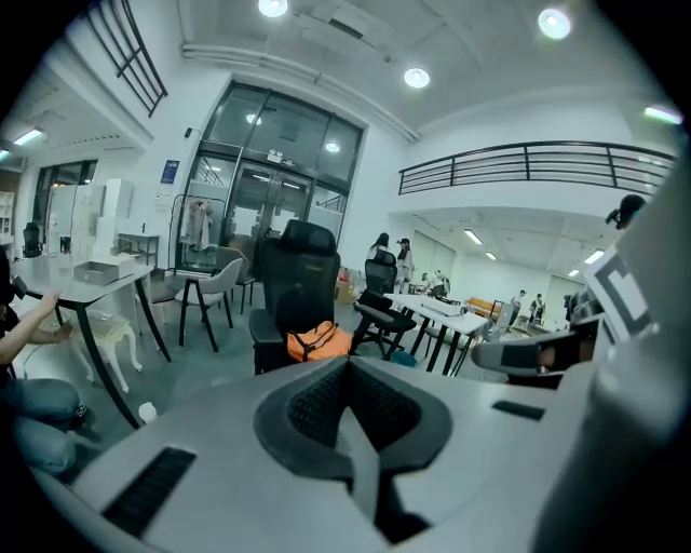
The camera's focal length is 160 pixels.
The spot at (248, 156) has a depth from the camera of 2.64 meters.
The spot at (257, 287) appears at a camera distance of 3.02 meters.
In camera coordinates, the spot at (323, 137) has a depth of 3.37 meters.
